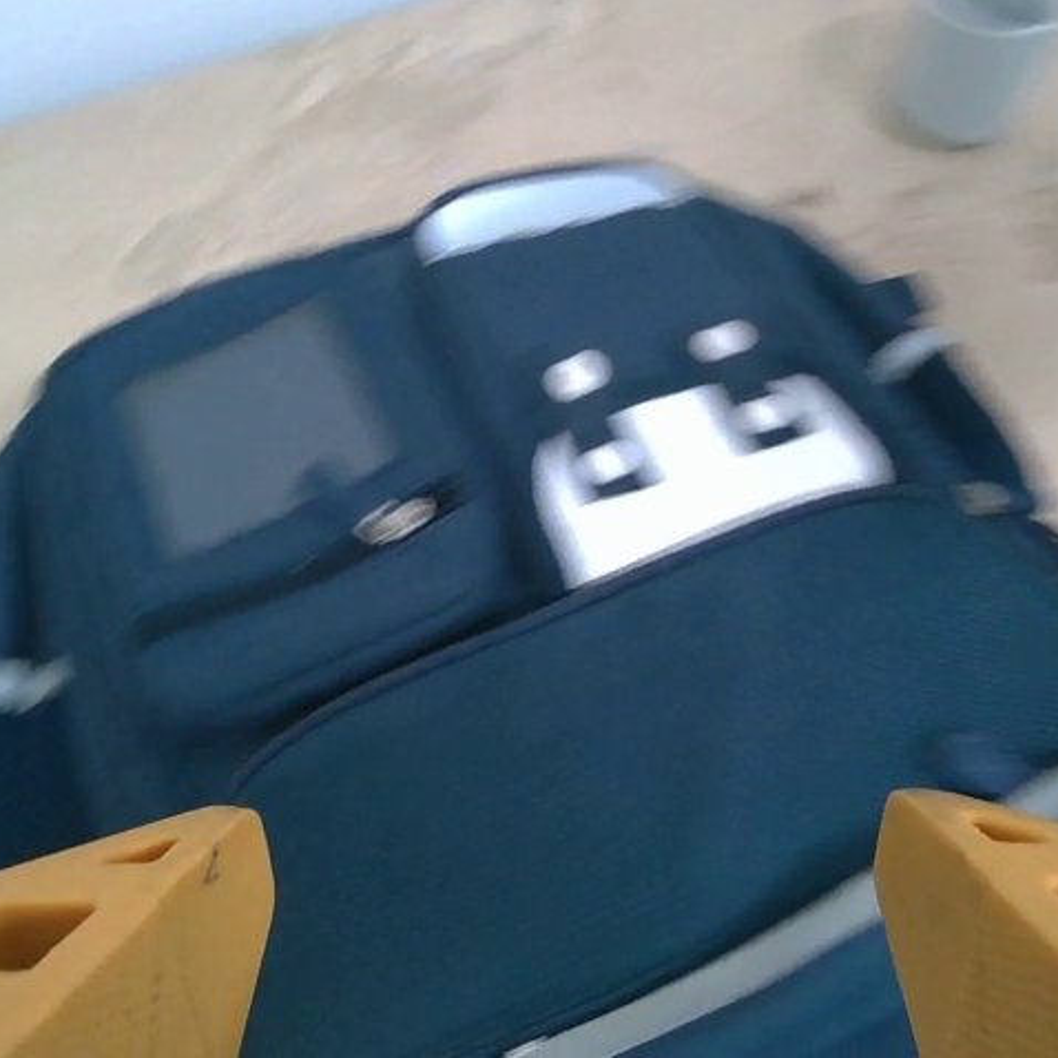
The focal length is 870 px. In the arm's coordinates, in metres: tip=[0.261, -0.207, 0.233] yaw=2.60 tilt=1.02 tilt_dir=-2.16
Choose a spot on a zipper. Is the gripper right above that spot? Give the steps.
Zipper: pixel (397, 521)
Going straight down, the gripper lands at: (538, 964)
Gap right in the picture ≈ -0.048 m
Gap up in the picture ≈ 0.128 m
Picture right, in the arm's axes = (cos(yaw), sin(yaw)) = (cos(2.60), sin(2.60)) = (-0.857, 0.516)
Picture up, in the arm's axes = (-sin(yaw), cos(yaw)) = (-0.516, -0.857)
Move = gap right × picture right + gap up × picture up = -0.048 × (-0.857, 0.516) + 0.128 × (-0.516, -0.857) = (-0.025, -0.134) m
Goal = tip + move = (0.261, -0.207) + (-0.025, -0.134) = (0.236, -0.341) m
Distance to move = √((-0.025)² + (-0.134)²) = 0.136 m
Lined up (within 0.02 m)? 0.136 ≥ 0.02, so no
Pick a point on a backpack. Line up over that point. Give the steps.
Backpack: pixel (554, 538)
Going straight down, the gripper lands at: (538, 964)
Gap right in the picture ≈ 0.003 m
Gap up in the picture ≈ 0.117 m
Picture right, in the arm's axes = (cos(yaw), sin(yaw)) = (cos(2.60), sin(2.60)) = (-0.857, 0.516)
Picture up, in the arm's axes = (-sin(yaw), cos(yaw)) = (-0.516, -0.857)
Move = gap right × picture right + gap up × picture up = 0.003 × (-0.857, 0.516) + 0.117 × (-0.516, -0.857) = (-0.063, -0.099) m
Goal = tip + move = (0.261, -0.207) + (-0.063, -0.099) = (0.198, -0.306) m
Distance to move = √((-0.063)² + (-0.099)²) = 0.117 m
Lined up before the move (within 0.02 m)? 0.117 ≥ 0.02, so no
